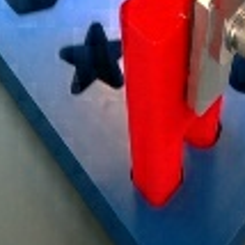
- Judge whether the blue block at 33,62 lies more than 9.8 cm away from the camera.
- Yep.
- Please tell me whether the point at 227,200 or the point at 72,95 is farther from the camera.
- The point at 72,95.
- How far is the point at 72,95 away from the point at 243,179?
- About 10.3 cm.
- How far into the scene is the point at 60,24, counting from the camera?
- About 24.0 cm.
- Work out whether the point at 76,163 or the point at 149,182 is the more distant one.
- The point at 76,163.
- what is distance of the point at 243,179 to the camera
- About 17.8 cm.
